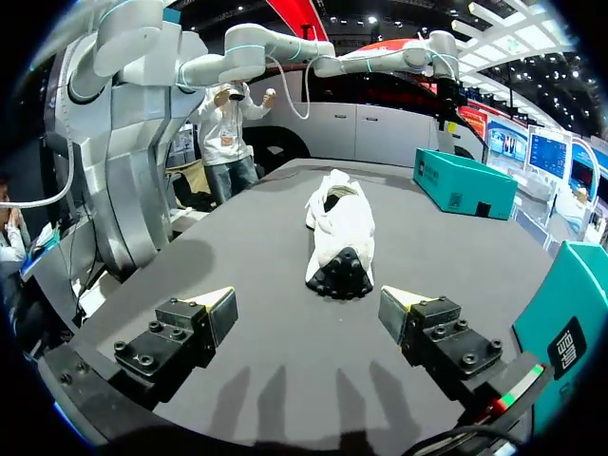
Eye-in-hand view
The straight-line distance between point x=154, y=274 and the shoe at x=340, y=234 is 31.0 cm.
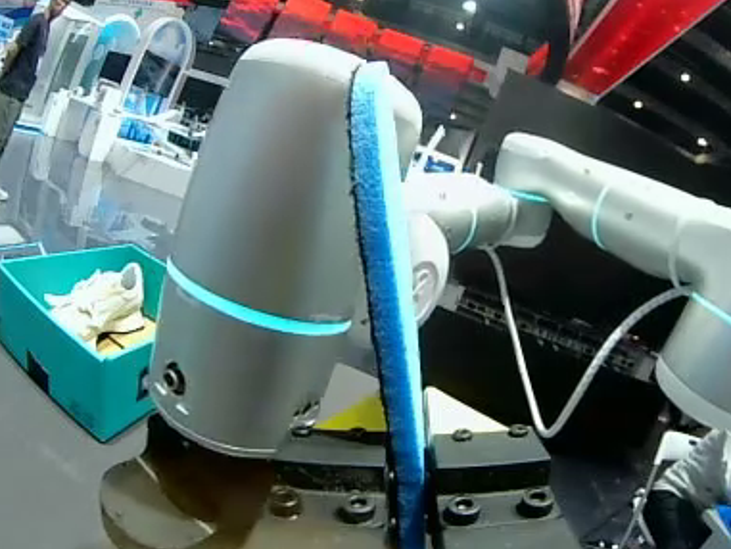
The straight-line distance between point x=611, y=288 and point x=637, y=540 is 153.6 cm.
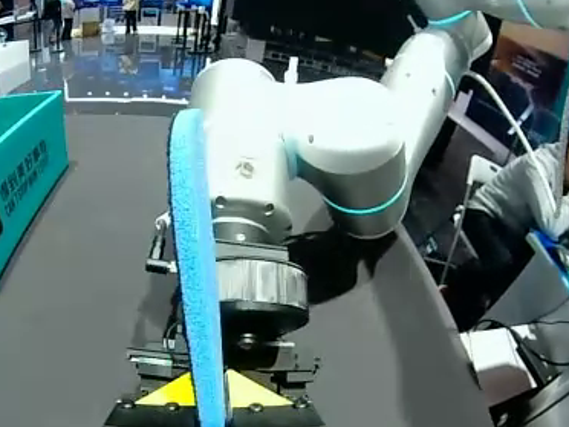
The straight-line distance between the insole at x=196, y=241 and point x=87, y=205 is 42.0 cm.
